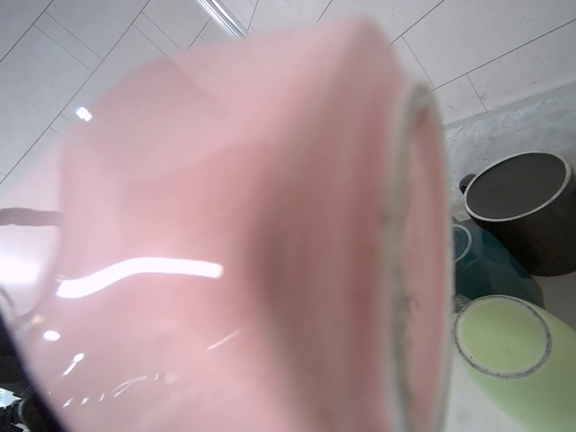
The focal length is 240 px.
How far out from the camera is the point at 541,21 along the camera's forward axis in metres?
0.355

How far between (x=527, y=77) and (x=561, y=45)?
51 millimetres

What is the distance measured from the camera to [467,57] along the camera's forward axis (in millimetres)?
438

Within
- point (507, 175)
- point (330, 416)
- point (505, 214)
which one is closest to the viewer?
point (330, 416)

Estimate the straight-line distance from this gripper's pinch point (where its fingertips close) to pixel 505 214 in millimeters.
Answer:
246

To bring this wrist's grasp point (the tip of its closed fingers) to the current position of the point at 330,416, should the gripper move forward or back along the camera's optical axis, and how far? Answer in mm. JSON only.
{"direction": "back", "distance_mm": 30}

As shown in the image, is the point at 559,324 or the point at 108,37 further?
the point at 108,37

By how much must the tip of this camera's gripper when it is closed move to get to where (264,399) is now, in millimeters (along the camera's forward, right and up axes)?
(76, -16, -68)

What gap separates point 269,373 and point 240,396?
2.5cm

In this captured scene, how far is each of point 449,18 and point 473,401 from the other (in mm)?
512

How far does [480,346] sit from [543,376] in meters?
0.034

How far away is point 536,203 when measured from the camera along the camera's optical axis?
0.207 meters

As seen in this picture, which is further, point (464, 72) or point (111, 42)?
point (111, 42)

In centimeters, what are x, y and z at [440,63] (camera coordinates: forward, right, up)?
(47.1, 28.5, 26.6)

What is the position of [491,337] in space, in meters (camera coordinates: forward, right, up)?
(0.171, 0.149, -0.083)

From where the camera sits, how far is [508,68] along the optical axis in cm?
41.5

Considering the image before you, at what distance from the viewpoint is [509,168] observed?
9.63 inches

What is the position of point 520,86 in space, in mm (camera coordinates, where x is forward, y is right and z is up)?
(423, 392, 203)

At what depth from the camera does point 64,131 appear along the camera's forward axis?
1.937 ft

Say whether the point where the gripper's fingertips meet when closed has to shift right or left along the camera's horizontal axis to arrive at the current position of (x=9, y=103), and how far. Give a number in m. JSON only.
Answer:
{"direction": "left", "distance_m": 0.619}

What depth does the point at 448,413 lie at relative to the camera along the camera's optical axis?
0.787ft

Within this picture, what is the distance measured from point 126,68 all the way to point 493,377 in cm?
85.0

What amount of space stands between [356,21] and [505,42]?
25.3cm

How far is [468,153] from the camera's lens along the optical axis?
0.435 m

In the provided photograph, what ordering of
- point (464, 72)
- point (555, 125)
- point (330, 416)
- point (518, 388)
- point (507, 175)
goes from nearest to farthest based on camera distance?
point (330, 416), point (518, 388), point (507, 175), point (555, 125), point (464, 72)

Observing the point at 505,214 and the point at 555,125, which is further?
the point at 555,125

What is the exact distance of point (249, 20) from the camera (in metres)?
0.670
